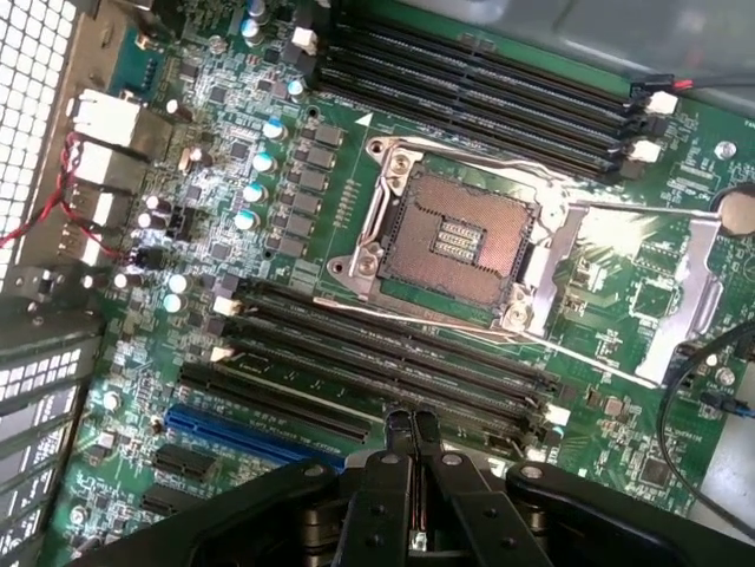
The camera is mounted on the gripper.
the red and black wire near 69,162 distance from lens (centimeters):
18
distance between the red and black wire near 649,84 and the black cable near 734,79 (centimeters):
3
